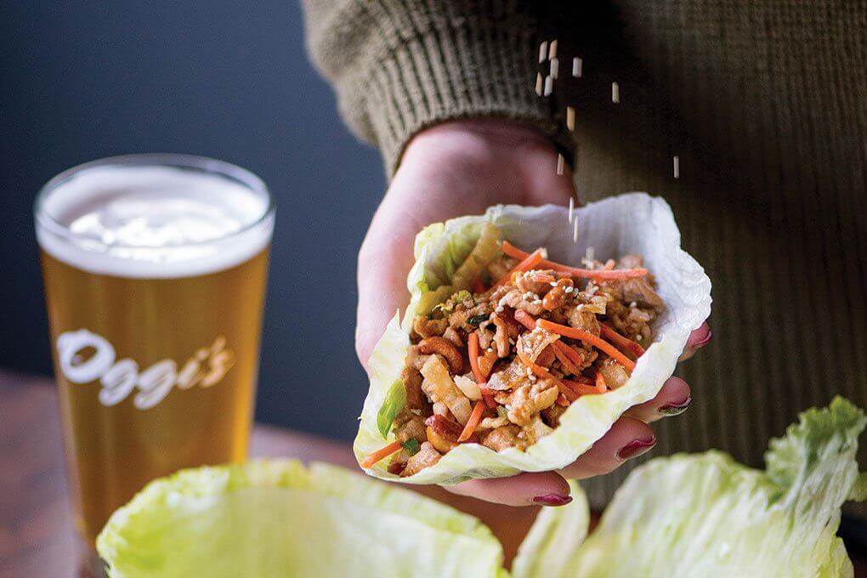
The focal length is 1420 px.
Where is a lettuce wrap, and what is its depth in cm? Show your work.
Position in the image: (468, 263)
Edges: (354, 445), (679, 232)
Size in the image = √((679 - 354)² + (445 - 232)²) = 389 px
Actual size ≈ 12.7 cm
Distance from the camera = focal length · actual size / size in the image = 1420 · 12.7 / 389 = 46.4 cm
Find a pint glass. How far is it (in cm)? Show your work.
Position in the image: (154, 317)
Edges: (91, 560), (167, 158)
Size in the image = √((167 - 91)² + (560 - 158)²) = 409 px
Actual size ≈ 16.0 cm
Distance from the camera = focal length · actual size / size in the image = 1420 · 16.0 / 409 = 55.6 cm
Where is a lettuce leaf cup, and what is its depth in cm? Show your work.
Position in the image: (525, 328)
Edges: (356, 453), (679, 237)
Size in the image = √((679 - 356)² + (453 - 237)²) = 389 px
Actual size ≈ 12.3 cm
Distance from the camera = focal length · actual size / size in the image = 1420 · 12.3 / 389 = 44.9 cm
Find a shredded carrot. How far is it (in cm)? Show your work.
Position in the image: (576, 270)
Edges: (504, 252), (646, 274)
Size in the image = √((646 - 504)² + (274 - 252)²) = 144 px
Actual size ≈ 4.8 cm
Distance from the camera = focal length · actual size / size in the image = 1420 · 4.8 / 144 = 47.3 cm
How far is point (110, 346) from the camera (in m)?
0.536
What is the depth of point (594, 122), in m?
0.515
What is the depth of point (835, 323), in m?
0.542
